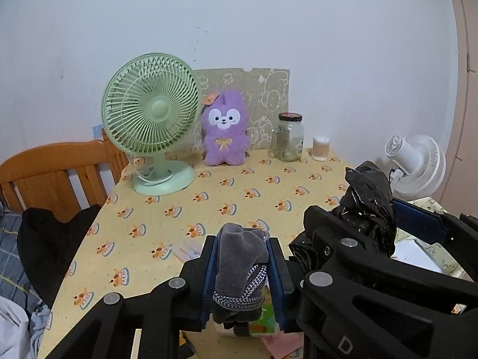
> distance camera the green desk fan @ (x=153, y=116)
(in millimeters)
Approximately 375mm
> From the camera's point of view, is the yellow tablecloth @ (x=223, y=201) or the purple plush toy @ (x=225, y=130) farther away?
The purple plush toy
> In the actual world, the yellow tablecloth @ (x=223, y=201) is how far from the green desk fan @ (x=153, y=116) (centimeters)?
Approximately 23.2cm
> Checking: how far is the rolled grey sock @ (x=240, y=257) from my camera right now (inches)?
Approximately 3.9in
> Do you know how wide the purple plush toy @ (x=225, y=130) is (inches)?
Approximately 5.0in
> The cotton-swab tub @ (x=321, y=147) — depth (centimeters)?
Approximately 64.2cm
